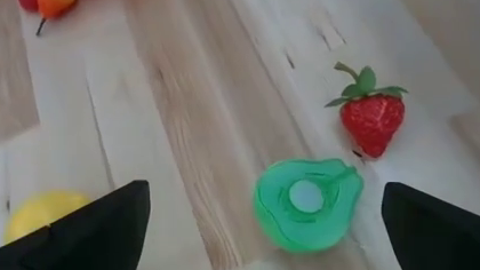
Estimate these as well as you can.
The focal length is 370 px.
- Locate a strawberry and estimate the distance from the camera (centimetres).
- (x=369, y=116), 19.2cm
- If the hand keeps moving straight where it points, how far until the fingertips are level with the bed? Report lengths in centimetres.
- I can't find the bed in this picture.
